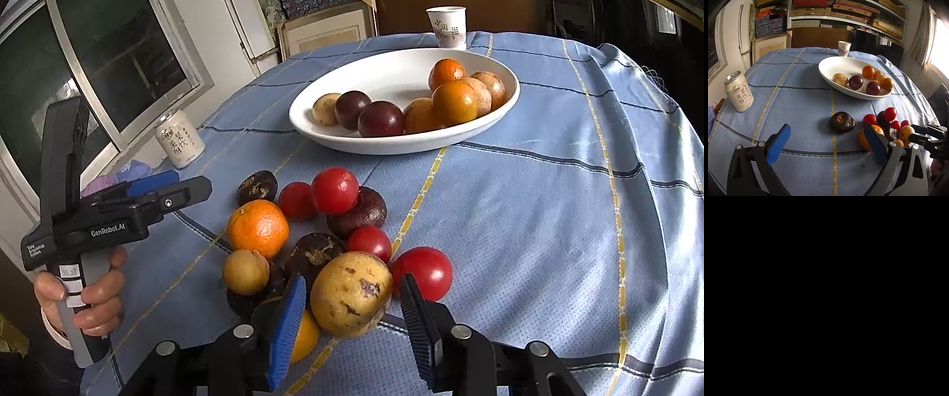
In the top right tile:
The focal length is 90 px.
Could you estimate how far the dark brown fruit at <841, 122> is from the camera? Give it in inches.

6.4

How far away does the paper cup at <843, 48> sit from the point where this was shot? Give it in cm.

43.7

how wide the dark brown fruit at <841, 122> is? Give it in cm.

4.5

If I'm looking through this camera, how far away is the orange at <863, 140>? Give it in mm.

134

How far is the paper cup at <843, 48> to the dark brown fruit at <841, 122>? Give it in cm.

42.1

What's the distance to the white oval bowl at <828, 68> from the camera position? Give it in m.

0.316

